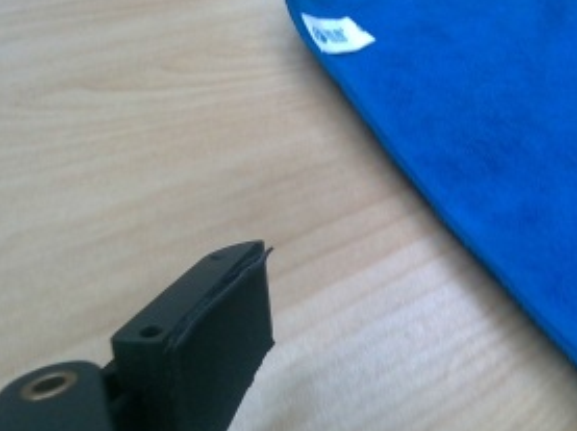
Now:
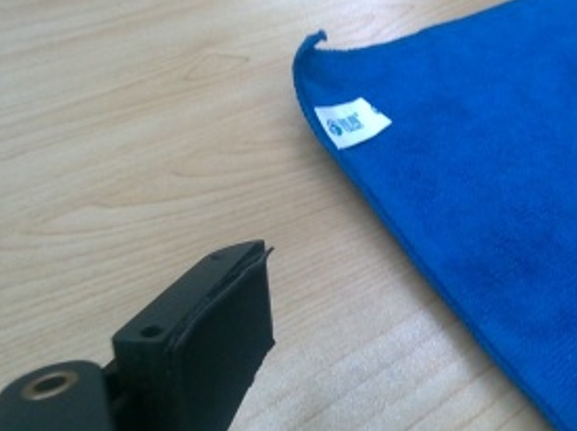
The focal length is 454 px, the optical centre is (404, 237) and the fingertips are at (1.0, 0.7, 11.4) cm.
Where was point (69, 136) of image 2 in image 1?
[63, 29]
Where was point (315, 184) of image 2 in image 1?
[300, 86]
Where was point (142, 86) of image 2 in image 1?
out of view
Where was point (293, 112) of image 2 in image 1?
[281, 26]
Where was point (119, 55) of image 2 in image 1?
out of view
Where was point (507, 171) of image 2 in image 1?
[482, 87]
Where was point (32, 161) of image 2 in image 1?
[25, 46]
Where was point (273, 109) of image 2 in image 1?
[262, 22]
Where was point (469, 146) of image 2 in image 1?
[448, 65]
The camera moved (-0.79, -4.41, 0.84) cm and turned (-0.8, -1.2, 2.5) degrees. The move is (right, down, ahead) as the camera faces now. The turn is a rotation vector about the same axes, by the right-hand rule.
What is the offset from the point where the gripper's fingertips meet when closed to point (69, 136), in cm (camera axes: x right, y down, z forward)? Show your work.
Same point in image 1: (63, 29)
Lens distortion: small
Corrected for the turn = (63, 29) rotated by (0.8, 1.2, -2.5) degrees = (67, 39)
Shift in y = 39 - 136 = -97 px
Pixels from centre = 39 - 237 = -198 px
Depth = (focal length * move down - pixels from centre * move ahead) / shift = (454 * (-4.41) - (-198) * 0.84) / (-97) = (-2002.14 - (-166.32)) / (-97) = -1835.82 / (-97) = 18.9 cm
Right of the camera ≈ -14.1 cm
Down from the camera ≈ -4.3 cm
From the fingertips = (right, down, depth) - fingertips = (-14.1, -4.3, 18.9) - (1.0, 0.7, 11.4) = (-15.1, -5.0, 7.5) cm
If I closed now, would that point be between the fingertips? no
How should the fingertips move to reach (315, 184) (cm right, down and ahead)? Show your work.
Same point in image 1: (300, 86)
Lens distortion: small
Corrected for the turn = (300, 86) rotated by (0.8, 1.2, -2.5) degrees = (303, 84)
Shift in y = 84 - 184 = -100 px
Pixels from centre = 84 - 237 = -153 px
Depth = (focal length * move down - pixels from centre * move ahead) / shift = (454 * (-4.41) - (-153) * 0.84) / (-100) = (-2002.14 - (-128.52)) / (-100) = -1873.62 / (-100) = 18.7 cm
Right of the camera = (x - centre x) * depth / focal length = (315 - 404) * 18.7 / 454 = -3.7 cm
Down from the camera = (y - centre y) * depth / focal length = (184 - 237) * 18.7 / 454 = -2.2 cm
From the fingertips = (right, down, depth) - fingertips = (-3.7, -2.2, 18.7) - (1.0, 0.7, 11.4) = (-4.7, -2.9, 7.3) cm
If I closed now, would that point be between the fingertips? no
